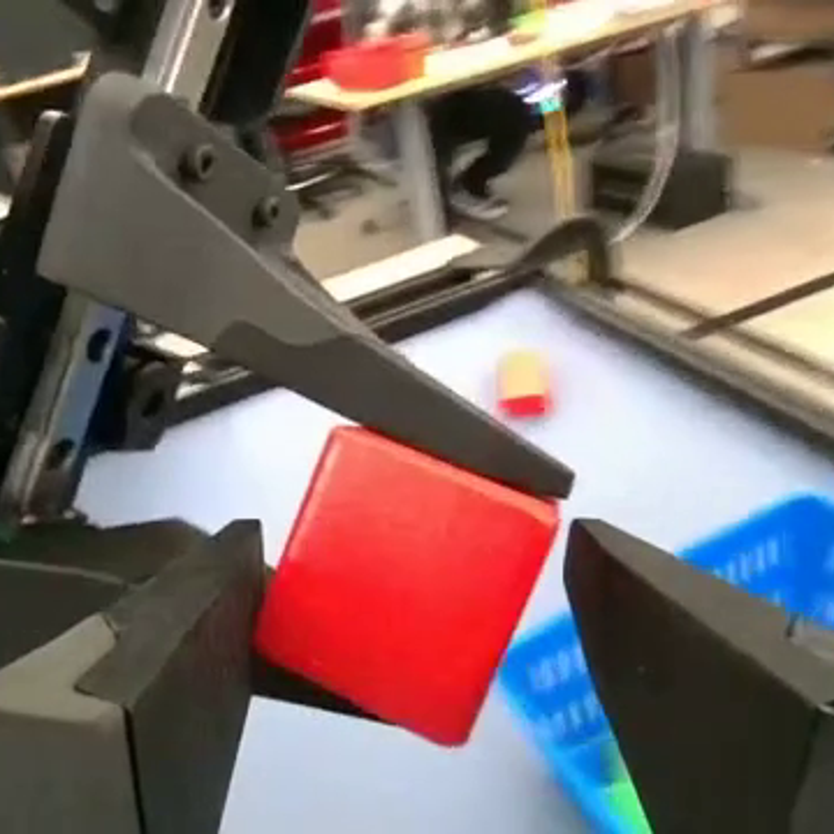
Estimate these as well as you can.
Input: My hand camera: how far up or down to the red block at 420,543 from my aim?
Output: up 0.006 meters
